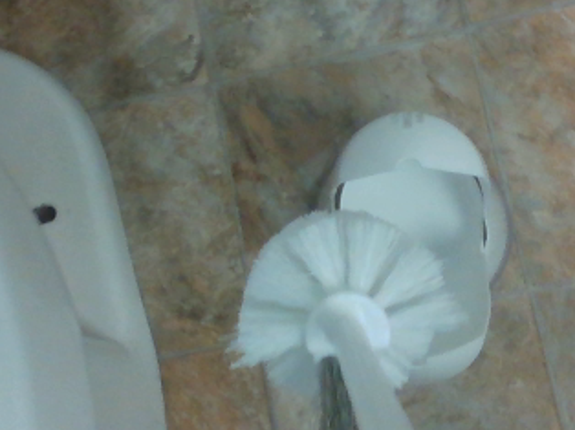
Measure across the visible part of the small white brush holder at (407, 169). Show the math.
Real span ≈ 13.8 cm
Edges: (372, 124), (482, 338)
Apparent span = √((482 - 372)² + (338 - 124)²) = 241 px
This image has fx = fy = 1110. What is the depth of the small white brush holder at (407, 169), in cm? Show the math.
Depth = focal length · real span / apparent span = 1110 · 13.8 / 241 = 63.6 cm
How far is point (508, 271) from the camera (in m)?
0.785
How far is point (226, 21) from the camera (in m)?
0.854
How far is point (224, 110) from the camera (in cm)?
84.1
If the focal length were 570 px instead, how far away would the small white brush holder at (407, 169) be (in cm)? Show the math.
Depth = focal length · real span / apparent span = 570 · 13.8 / 241 = 32.6 cm
